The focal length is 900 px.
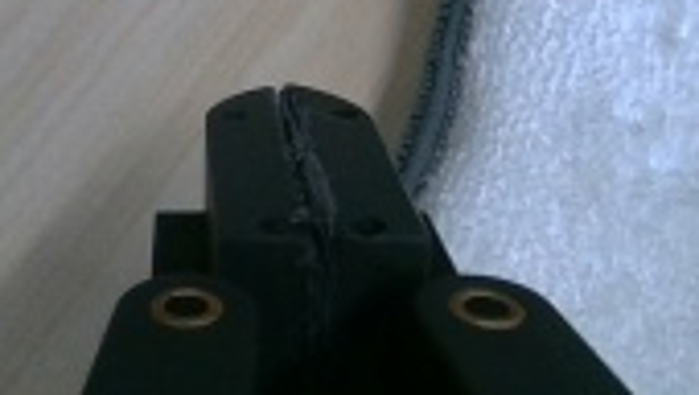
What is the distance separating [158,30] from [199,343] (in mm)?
81

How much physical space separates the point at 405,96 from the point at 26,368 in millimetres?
71

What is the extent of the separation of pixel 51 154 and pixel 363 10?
2.24 inches

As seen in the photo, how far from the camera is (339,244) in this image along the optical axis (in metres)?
0.079

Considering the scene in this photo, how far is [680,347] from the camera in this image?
128 mm

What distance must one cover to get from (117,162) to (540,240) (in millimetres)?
60

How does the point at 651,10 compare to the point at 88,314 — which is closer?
the point at 88,314

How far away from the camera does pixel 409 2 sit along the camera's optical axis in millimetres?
152

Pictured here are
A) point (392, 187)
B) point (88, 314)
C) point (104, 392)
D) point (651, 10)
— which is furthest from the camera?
point (651, 10)

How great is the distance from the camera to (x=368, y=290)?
0.080 meters

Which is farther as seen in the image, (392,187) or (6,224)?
(6,224)

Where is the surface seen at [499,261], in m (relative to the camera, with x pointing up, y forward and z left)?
(-0.008, 0.125, -0.019)

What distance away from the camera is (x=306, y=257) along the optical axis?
0.259ft

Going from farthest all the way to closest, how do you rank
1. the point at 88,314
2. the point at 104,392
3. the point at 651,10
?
1. the point at 651,10
2. the point at 88,314
3. the point at 104,392

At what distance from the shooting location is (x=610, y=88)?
0.450 ft

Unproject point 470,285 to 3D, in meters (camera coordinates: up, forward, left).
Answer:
(-0.007, 0.078, -0.010)

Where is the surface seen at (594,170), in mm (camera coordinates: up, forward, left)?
(4, 133, -34)

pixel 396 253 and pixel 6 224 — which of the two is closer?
pixel 396 253

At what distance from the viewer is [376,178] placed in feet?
0.289

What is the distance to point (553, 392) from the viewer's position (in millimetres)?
66

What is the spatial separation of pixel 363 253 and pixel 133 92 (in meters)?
0.066

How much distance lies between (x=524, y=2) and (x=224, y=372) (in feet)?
0.307

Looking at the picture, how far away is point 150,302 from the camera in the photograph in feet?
0.236
